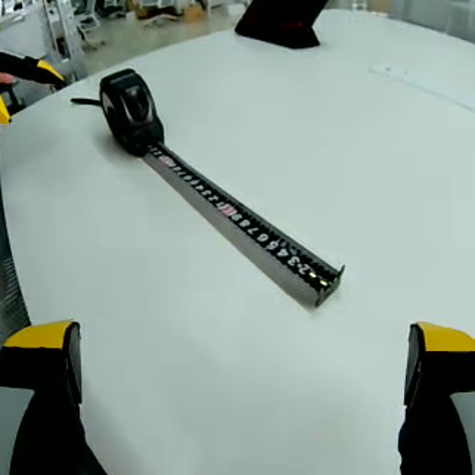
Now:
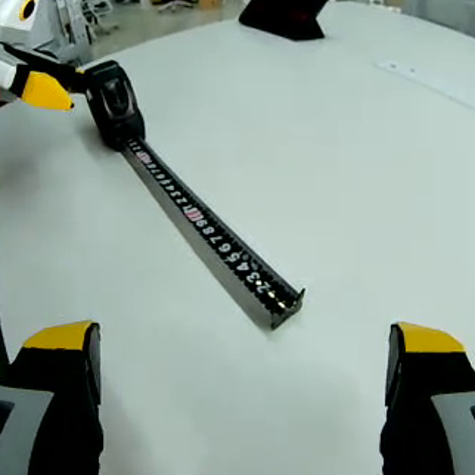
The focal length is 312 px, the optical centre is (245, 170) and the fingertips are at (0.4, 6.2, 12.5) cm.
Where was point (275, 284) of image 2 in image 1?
[315, 265]
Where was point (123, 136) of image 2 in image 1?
[142, 142]
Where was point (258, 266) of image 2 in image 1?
[297, 251]
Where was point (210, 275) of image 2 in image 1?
[248, 262]
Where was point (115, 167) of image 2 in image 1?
[137, 171]
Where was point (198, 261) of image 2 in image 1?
[235, 252]
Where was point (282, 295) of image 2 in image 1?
[323, 274]
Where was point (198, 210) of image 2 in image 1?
[231, 206]
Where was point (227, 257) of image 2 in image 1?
[267, 245]
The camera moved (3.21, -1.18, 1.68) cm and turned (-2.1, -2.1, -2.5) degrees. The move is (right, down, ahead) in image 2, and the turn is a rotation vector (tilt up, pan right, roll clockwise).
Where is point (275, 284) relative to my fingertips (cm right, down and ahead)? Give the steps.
In image 1: (315, 265)
Lens distortion: small
Corrected for the turn = (315, 265) rotated by (2.1, 2.1, 2.5) degrees = (322, 257)
Parallax in x = 322 - 275 = 47 px
Pixels from centre = 322 - 245 = 77 px
Depth = (focal length * move right - pixels from centre * move ahead) / parallax = (312 * 3.21 - 77 * 1.68) / 47 = (1001.52 - 129.36) / 47 = 872.16 / 47 = 18.6 cm
Right of the camera: about 1.9 cm
Down from the camera: about 7.1 cm
Offset = (right, down, depth) - fingertips = (1.9, 7.1, 18.6) - (0.4, 6.2, 12.5) = (1.5, 0.9, 6.1) cm
Between the fingers? no
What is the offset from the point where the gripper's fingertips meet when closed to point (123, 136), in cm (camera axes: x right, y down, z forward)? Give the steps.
In image 1: (142, 142)
Lens distortion: too large to triangulate
Depth by eye: about 30.9 cm
Right of the camera: about -12.8 cm
Down from the camera: about -3.6 cm
Offset = (right, down, depth) - fingertips = (-12.8, -3.6, 30.9) - (0.4, 6.2, 12.5) = (-13.2, -9.8, 18.4) cm
Between the fingers? no
